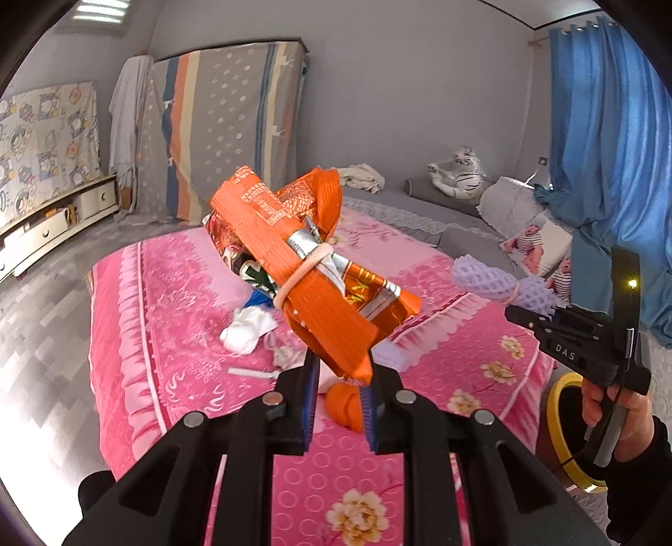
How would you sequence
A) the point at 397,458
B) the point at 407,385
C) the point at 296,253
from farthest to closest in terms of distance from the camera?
the point at 407,385, the point at 397,458, the point at 296,253

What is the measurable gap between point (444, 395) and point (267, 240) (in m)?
0.267

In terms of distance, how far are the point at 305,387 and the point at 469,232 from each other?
1.659 metres

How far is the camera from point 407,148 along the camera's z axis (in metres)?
2.112

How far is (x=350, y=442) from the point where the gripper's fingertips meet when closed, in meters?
0.132

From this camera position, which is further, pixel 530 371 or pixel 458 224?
pixel 458 224

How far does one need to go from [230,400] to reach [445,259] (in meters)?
0.544

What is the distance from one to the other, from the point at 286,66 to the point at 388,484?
221.7 cm

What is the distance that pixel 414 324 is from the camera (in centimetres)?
37.5

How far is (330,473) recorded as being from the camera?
174 mm

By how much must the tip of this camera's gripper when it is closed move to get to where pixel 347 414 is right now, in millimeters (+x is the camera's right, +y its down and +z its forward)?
(10, 81, 81)

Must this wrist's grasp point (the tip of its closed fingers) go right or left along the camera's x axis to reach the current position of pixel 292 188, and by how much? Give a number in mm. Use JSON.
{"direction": "left", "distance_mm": 20}

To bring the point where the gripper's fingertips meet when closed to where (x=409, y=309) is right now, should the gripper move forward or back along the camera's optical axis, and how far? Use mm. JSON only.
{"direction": "back", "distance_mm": 33}

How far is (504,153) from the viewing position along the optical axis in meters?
1.981

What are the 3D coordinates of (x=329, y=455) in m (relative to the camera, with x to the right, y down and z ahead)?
(-0.007, 0.148, 0.191)

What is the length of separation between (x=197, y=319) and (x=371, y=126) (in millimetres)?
2349

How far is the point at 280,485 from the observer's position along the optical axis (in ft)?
0.516

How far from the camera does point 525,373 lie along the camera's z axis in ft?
0.960

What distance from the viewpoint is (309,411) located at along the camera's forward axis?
0.074m

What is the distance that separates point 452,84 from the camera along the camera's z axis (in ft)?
5.609

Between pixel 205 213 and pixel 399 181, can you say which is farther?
pixel 399 181

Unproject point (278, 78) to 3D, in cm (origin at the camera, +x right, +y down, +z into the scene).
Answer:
(-44.3, -155.3, 144.4)

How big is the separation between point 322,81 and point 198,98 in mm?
1122

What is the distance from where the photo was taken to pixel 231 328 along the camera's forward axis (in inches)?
10.40

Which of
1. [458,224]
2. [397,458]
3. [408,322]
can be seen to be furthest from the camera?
[458,224]

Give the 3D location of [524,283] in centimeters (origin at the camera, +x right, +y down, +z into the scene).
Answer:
(19.4, -0.1, 21.7)

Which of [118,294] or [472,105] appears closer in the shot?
[118,294]
